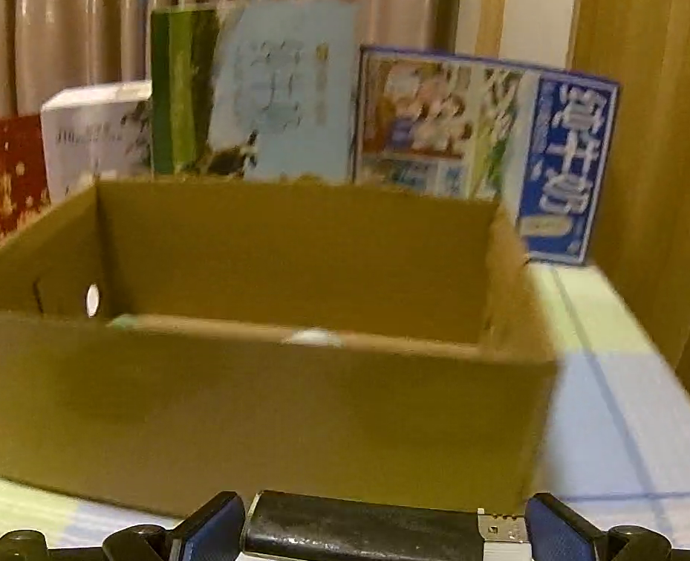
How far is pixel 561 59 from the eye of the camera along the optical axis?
63.5 centimetres

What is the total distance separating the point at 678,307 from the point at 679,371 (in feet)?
0.426

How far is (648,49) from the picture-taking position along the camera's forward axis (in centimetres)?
59.0

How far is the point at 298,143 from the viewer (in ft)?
1.790

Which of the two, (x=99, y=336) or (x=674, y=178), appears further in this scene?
(x=674, y=178)

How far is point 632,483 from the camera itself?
0.310 meters

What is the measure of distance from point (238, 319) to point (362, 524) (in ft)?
1.196

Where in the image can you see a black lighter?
(387, 538)

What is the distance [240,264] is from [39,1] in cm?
135.5

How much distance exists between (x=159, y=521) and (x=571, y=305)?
16.97 inches

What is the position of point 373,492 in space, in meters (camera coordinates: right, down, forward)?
(0.013, 0.100, 0.250)

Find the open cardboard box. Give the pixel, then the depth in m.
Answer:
(239, 405), 0.236 m

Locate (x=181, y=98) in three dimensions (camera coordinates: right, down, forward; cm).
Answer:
(-16.3, -18.5, 51.9)

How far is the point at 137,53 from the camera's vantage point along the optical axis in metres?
1.348

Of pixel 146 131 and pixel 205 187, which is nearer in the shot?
pixel 205 187

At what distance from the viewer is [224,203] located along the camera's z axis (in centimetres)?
42.1

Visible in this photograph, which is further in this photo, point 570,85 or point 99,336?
point 570,85

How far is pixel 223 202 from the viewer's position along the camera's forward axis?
0.420 meters

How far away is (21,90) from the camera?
1.327 m
